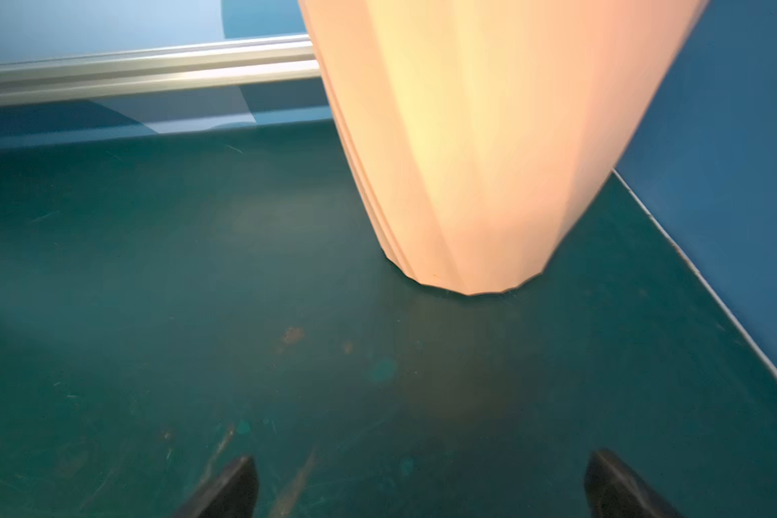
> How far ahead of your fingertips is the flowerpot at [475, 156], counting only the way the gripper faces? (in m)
0.094 m
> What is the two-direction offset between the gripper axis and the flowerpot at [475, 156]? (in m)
Right by 0.030 m, up by 0.065 m
